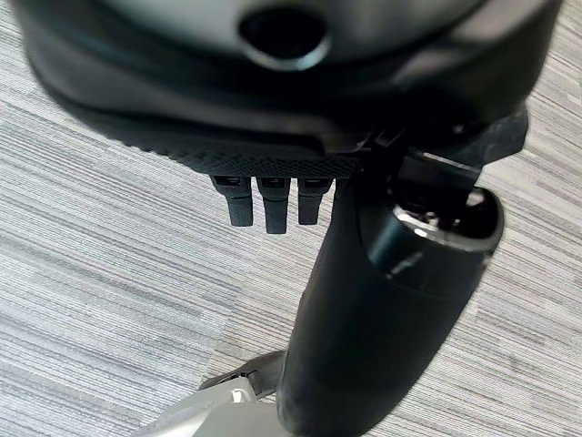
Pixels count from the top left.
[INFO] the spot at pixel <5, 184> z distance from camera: 49.2 cm.
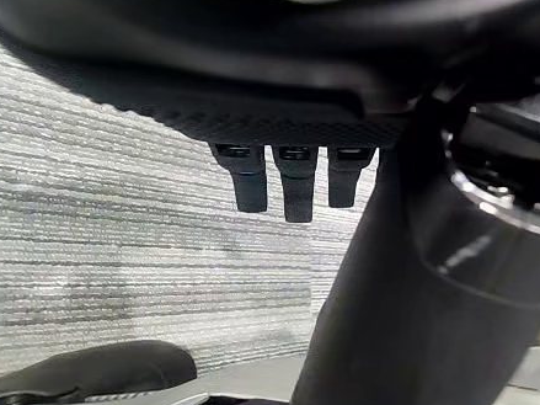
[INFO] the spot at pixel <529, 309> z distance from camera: 5.3 cm.
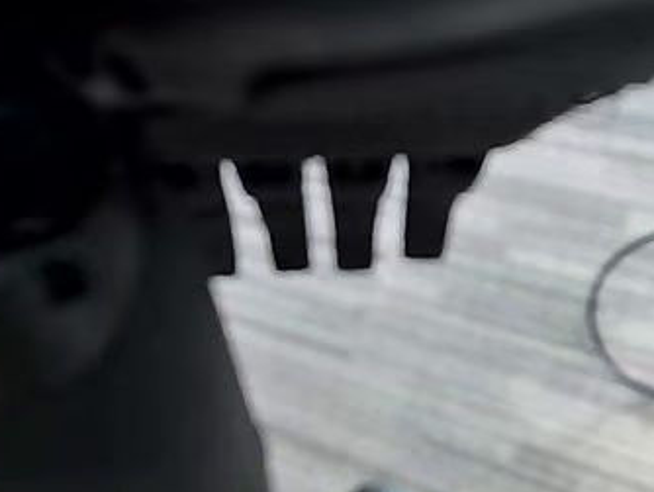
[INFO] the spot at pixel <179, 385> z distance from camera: 8.0 cm.
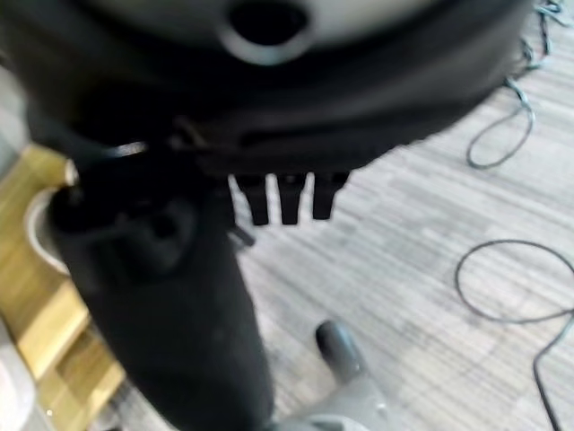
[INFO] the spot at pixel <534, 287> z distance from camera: 47.2 cm.
